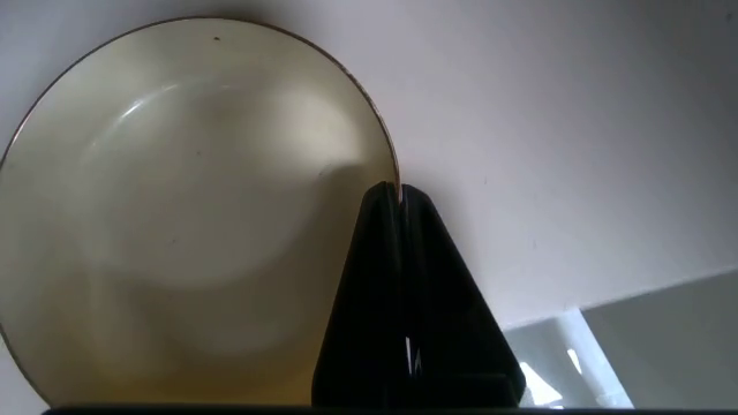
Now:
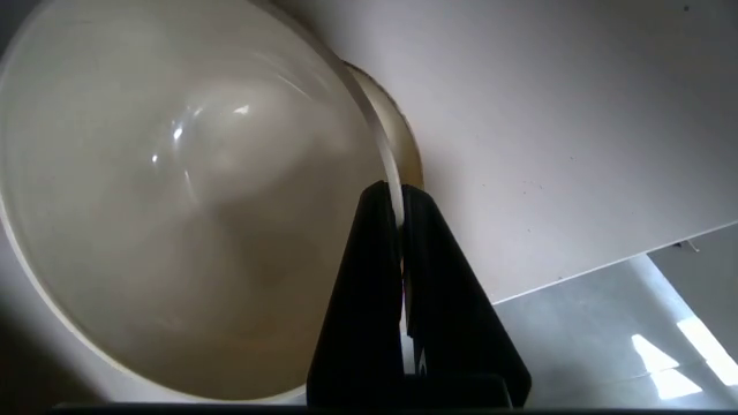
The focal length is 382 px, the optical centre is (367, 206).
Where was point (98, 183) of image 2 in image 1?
out of view
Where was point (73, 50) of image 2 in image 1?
out of view
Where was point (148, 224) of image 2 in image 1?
out of view
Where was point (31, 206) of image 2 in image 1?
out of view
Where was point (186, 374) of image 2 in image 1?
out of view
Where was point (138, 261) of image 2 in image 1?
out of view
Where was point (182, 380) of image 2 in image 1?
out of view
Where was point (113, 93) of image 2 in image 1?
out of view
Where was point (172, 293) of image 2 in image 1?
out of view
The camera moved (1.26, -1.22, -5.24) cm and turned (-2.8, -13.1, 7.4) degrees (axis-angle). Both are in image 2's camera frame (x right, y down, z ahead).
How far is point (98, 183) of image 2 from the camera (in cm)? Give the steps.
Same point in image 1: out of view, so can't triangulate
Depth ≈ 17.4 cm
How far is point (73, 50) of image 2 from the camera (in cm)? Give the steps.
Same point in image 1: out of view, so can't triangulate
Depth ≈ 14.6 cm
